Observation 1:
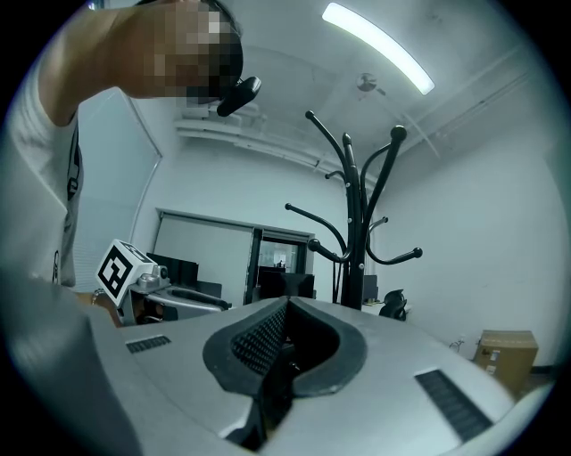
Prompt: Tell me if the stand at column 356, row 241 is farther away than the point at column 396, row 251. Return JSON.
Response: {"result": false}

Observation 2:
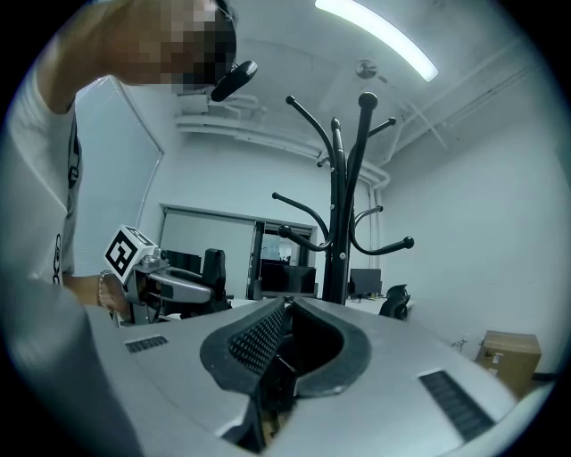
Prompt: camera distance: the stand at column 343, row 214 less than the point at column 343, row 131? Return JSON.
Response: {"result": true}

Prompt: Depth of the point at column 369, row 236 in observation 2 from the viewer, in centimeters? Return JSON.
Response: {"result_cm": 229}

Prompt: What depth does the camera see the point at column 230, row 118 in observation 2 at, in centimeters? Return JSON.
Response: {"result_cm": 147}

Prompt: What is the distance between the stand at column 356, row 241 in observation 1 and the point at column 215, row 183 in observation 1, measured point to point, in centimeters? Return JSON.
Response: {"result_cm": 196}

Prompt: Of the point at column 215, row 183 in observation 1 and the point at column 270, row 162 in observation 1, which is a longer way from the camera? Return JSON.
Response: {"result": "point at column 270, row 162 in observation 1"}

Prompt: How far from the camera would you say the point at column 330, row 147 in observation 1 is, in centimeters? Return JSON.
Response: {"result_cm": 236}

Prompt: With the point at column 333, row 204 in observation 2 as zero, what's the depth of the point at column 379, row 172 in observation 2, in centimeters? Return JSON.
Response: {"result_cm": 171}

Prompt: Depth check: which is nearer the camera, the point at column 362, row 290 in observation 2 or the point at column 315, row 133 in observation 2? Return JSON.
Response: {"result": "point at column 362, row 290 in observation 2"}

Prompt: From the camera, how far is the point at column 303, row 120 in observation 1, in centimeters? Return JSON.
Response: {"result_cm": 197}

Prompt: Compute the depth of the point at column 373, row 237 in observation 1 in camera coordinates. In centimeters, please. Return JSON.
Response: {"result_cm": 234}

